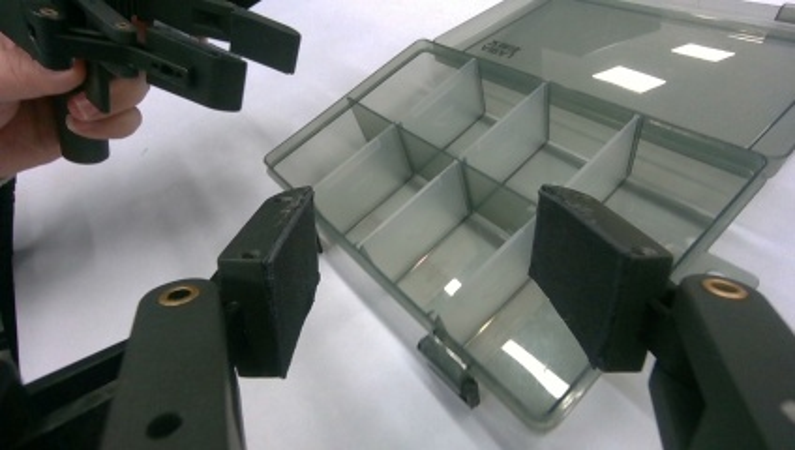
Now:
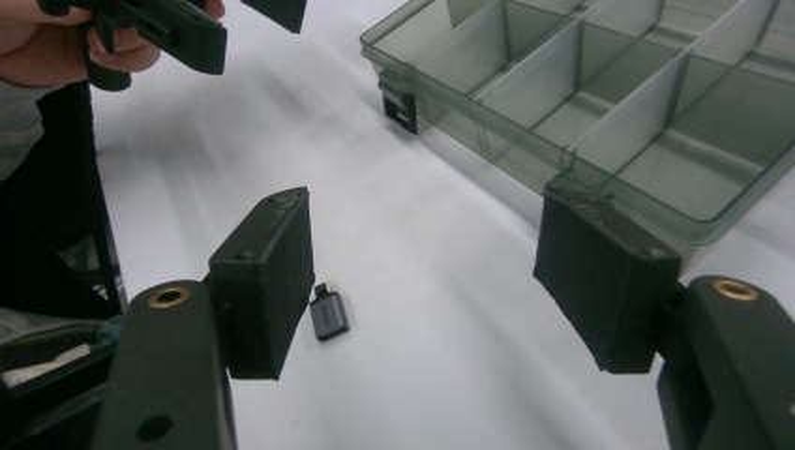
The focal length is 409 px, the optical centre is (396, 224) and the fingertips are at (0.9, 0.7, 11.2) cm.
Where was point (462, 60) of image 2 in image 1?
[362, 182]
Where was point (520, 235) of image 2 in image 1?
[407, 371]
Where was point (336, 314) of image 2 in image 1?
out of view
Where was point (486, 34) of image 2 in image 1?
[383, 158]
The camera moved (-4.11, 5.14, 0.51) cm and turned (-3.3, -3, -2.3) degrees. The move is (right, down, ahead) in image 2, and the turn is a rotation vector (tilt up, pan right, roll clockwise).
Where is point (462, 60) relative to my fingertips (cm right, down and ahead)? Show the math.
Match in image 1: (362, 182)
Lens distortion: small
With the camera's turn undone = (362, 182) rotated by (3.3, 3, 2.3) degrees = (386, 157)
Shift in y = 157 - 60 = 97 px
Pixels from centre = 157 - 224 = -67 px
Depth = (focal length * move down - pixels from centre * move ahead) / shift = (409 * 5.14 - (-67) * 0.51) / 97 = (2102.26 - (-34.17)) / 97 = 2136.43 / 97 = 22.0 cm
Right of the camera = (x - centre x) * depth / focal length = (462 - 396) * 22.0 / 409 = 3.6 cm
Down from the camera = (y - centre y) * depth / focal length = (60 - 224) * 22.0 / 409 = -8.8 cm
From the fingertips = (right, down, depth) - fingertips = (3.6, -8.8, 22.0) - (0.9, 0.7, 11.2) = (2.7, -9.5, 10.8) cm
Between the fingers? no
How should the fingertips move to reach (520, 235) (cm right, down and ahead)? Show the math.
Match in image 1: (407, 371)
Lens distortion: small
With the camera's turn undone = (407, 371) rotated by (3.3, 3, 2.3) degrees = (423, 346)
Shift in y = 346 - 235 = 111 px
Pixels from centre = 346 - 224 = 122 px
Depth = (focal length * move down - pixels from centre * move ahead) / shift = (409 * 5.14 - 122 * 0.51) / 111 = (2102.26 - 62.22) / 111 = 2040.04 / 111 = 18.4 cm
Right of the camera = (x - centre x) * depth / focal length = (520 - 396) * 18.4 / 409 = 5.6 cm
Down from the camera = (y - centre y) * depth / focal length = (235 - 224) * 18.4 / 409 = 0.5 cm
From the fingertips = (right, down, depth) - fingertips = (5.6, 0.5, 18.4) - (0.9, 0.7, 11.2) = (4.7, -0.2, 7.2) cm
Between the fingers? no
